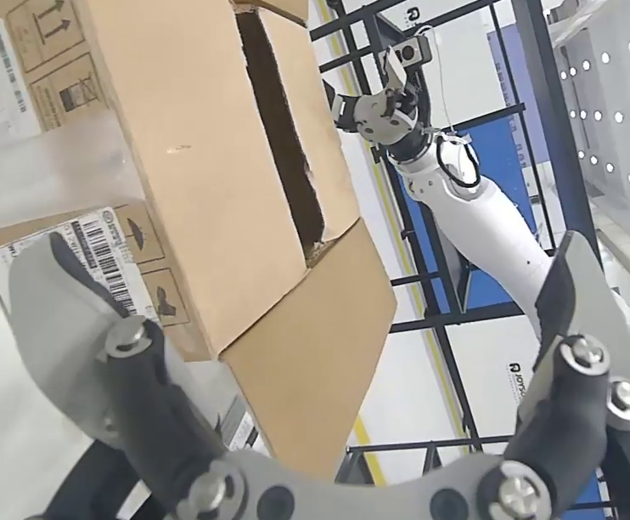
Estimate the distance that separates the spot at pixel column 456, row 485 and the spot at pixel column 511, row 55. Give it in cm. Around 322.4 cm
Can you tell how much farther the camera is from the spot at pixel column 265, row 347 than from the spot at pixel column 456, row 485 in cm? Around 20.8 cm
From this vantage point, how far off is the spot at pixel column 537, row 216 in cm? Around 295.6 cm
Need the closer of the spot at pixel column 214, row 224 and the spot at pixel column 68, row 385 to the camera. The spot at pixel column 68, row 385
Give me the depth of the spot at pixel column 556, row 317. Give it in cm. Around 10.2 cm
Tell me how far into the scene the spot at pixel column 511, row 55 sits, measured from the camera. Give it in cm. Around 258.9 cm
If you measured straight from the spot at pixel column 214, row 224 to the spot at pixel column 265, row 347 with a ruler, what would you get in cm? Around 8.4 cm
